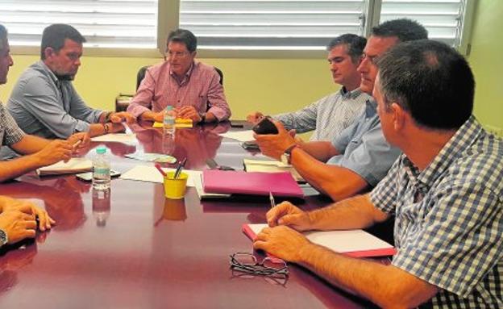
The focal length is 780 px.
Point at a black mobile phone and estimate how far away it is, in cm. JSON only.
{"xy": [90, 175], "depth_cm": 251.6}
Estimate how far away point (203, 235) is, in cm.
205.6
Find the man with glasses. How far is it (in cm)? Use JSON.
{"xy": [355, 140], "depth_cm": 271.0}
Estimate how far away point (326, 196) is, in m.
2.478
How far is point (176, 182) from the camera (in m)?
2.309
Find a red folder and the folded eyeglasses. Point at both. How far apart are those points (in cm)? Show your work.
Red folder: at (251, 183), depth ≈ 240.2 cm
Folded eyeglasses: at (257, 266), depth ≈ 189.1 cm
Offset in the image plane ≈ 18.4 cm
Depth offset = 240.2 − 189.1 = 51.1 cm
Distance = √(offset in the image plane² + depth offset²) = √(18.4² + 51.1²) = 54.3 cm
